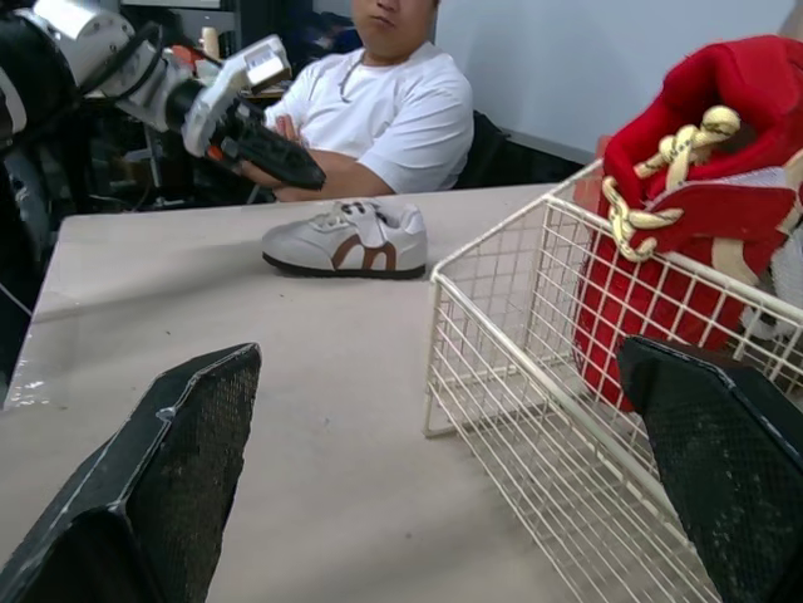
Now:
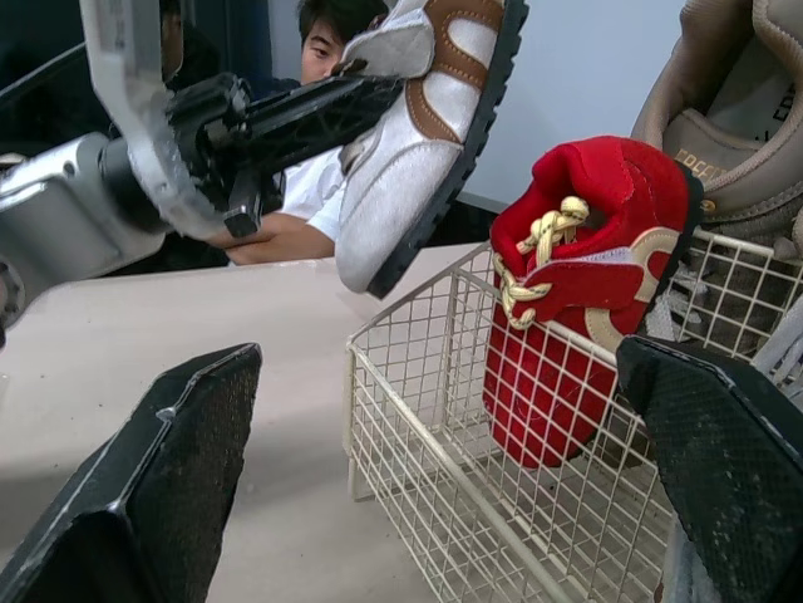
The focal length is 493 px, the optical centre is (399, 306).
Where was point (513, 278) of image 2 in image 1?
[628, 205]
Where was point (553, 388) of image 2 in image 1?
[669, 326]
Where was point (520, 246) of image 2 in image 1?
[639, 169]
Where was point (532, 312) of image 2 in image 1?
[653, 241]
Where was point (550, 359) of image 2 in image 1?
[667, 295]
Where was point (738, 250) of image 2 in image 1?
out of view
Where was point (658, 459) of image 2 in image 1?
on the gripper
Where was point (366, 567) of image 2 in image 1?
[444, 504]
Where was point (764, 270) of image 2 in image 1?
out of view
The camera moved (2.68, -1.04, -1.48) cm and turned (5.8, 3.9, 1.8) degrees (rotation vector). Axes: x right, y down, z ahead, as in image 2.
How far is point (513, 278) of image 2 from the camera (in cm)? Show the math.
Match in image 1: (628, 205)
Lens distortion: small
With the camera's turn undone = (628, 205) rotated by (-5.8, -3.9, -1.8) degrees = (583, 252)
Shift in x = 583 - 513 = 70 px
Pixels from centre = 583 - 399 = 184 px
Depth = (focal length · move right - pixels from centre · move ahead) / shift = (493 · 2.68 - 184 · (-1.48)) / 70 = (1321.24 - (-272.32)) / 70 = 1593.56 / 70 = 22.8 cm
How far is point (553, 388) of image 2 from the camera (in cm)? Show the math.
Match in image 1: (669, 326)
Lens distortion: small
With the camera's turn undone = (669, 326) rotated by (-5.8, -3.9, -1.8) degrees = (630, 367)
Shift in x = 630 - 553 = 77 px
Pixels from centre = 630 - 399 = 231 px
Depth = (focal length · move right - pixels from centre · move ahead) / shift = (493 · 2.68 - 231 · (-1.48)) / 77 = (1321.24 - (-341.88)) / 77 = 1663.12 / 77 = 21.6 cm
